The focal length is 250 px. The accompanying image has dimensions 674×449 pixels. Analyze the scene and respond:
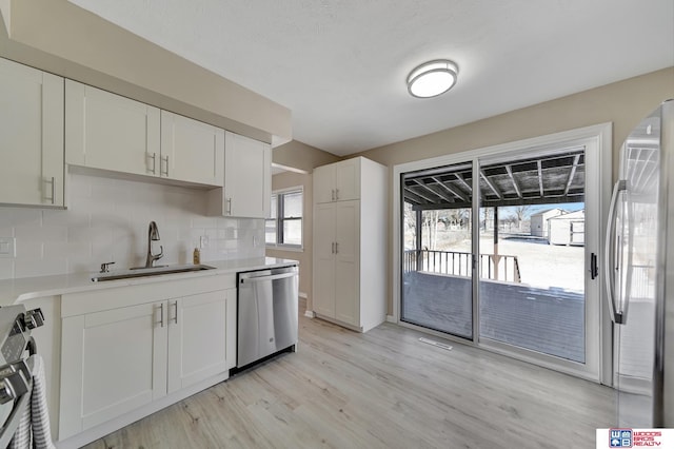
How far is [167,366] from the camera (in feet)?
5.75

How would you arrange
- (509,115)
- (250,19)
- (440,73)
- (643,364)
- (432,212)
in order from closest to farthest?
(643,364) → (250,19) → (440,73) → (509,115) → (432,212)

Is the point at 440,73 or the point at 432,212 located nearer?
the point at 440,73

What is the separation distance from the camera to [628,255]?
3.99ft

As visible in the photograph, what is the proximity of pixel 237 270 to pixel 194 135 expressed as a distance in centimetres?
123

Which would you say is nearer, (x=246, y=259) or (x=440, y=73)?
(x=440, y=73)

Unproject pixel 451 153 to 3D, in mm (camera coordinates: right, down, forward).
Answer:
(1395, -868, 2992)

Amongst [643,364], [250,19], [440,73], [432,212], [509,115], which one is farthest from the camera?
[432,212]

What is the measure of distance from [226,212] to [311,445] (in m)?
1.93

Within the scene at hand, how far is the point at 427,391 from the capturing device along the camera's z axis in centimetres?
200

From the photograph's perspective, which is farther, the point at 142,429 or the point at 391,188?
the point at 391,188

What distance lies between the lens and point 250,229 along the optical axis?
288 cm

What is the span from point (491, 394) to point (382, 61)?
275 centimetres

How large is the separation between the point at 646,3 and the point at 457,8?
1.03 metres

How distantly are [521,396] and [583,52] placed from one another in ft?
8.57

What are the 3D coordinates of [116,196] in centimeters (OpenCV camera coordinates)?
(-179, -23, 199)

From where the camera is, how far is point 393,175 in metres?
3.51

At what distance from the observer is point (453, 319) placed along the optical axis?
3.09 metres

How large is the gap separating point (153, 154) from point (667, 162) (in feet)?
9.41

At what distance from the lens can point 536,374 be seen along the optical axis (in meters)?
2.25

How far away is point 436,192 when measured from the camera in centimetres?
330

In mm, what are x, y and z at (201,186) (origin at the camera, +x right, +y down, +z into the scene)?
(-1270, -361, 2301)

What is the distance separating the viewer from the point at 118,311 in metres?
1.55
